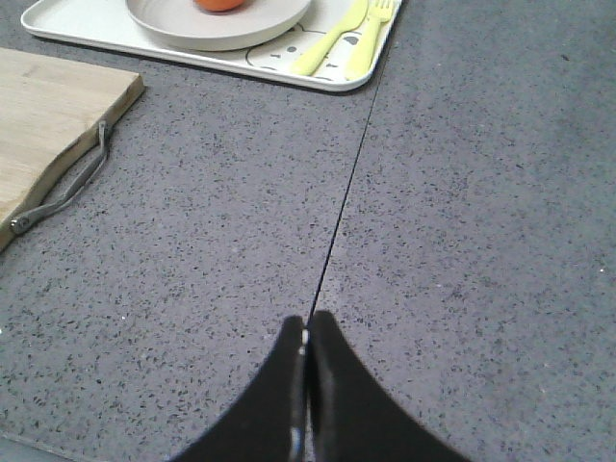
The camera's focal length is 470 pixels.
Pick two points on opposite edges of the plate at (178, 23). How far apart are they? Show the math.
Real size ≈ 14.8 cm
Opposite edges: (140, 25), (293, 25)
Apparent size = 293 − 140 = 153 px
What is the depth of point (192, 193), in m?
0.355
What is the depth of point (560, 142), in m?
0.389
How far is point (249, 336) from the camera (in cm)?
28.2
